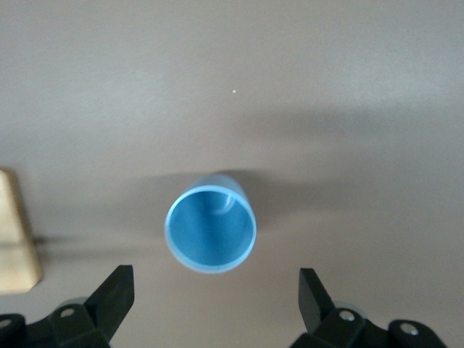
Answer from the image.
L/R offset from the gripper to the cup located at (210, 224): Left: 1.7 centimetres
the cup located at (210, 224) ahead of fingertips along the tool axis: 16.0 centimetres
